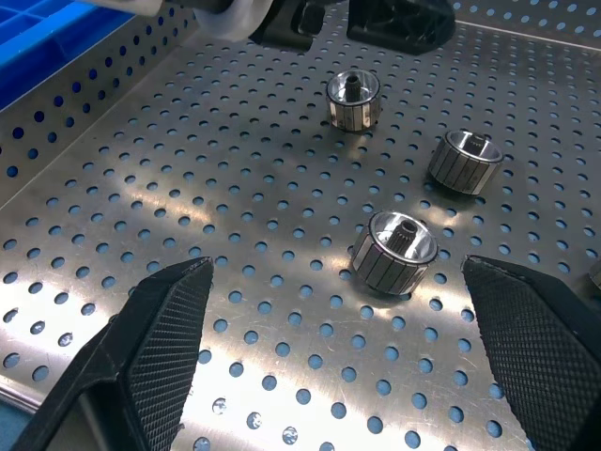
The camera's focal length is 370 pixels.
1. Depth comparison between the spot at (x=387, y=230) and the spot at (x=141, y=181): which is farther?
the spot at (x=141, y=181)
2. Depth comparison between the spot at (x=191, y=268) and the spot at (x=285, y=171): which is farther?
the spot at (x=285, y=171)
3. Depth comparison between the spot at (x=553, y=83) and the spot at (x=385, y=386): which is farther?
the spot at (x=553, y=83)
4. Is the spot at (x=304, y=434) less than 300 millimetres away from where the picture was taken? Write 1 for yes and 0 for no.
1
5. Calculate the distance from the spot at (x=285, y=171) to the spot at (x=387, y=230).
86 millimetres
